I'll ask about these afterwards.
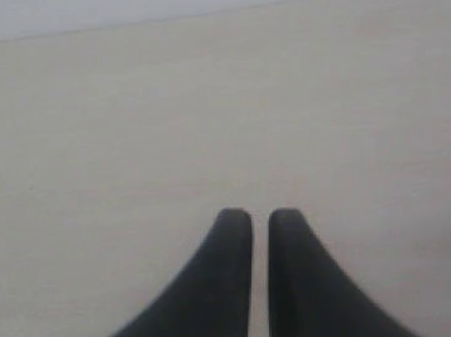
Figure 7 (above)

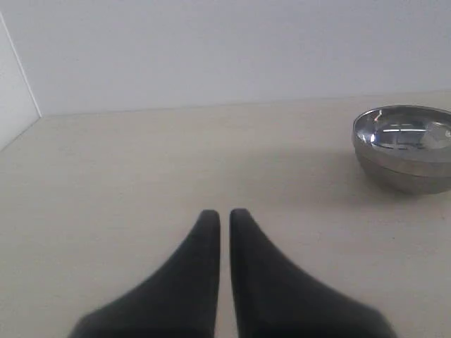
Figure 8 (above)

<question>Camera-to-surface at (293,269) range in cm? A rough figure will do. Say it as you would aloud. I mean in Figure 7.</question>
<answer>Nine centimetres</answer>
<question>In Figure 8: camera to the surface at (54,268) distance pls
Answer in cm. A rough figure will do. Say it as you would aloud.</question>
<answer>Thirty-five centimetres</answer>
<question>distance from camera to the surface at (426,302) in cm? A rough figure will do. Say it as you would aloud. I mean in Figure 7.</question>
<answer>Thirty-two centimetres</answer>
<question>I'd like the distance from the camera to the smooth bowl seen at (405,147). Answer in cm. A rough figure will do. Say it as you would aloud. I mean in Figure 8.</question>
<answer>Forty-two centimetres</answer>
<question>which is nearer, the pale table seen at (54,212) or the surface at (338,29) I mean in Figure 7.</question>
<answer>The pale table seen at (54,212)</answer>
